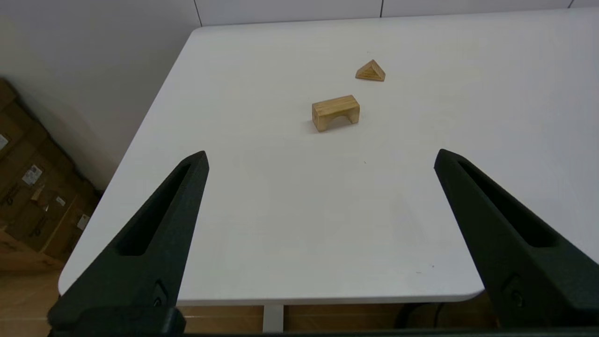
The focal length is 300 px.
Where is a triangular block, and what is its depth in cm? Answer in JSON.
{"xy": [371, 73], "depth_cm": 49.7}
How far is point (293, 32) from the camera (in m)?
0.636
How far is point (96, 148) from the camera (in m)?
1.019
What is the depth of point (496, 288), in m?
0.087
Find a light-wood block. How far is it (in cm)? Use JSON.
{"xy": [333, 108], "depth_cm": 40.9}
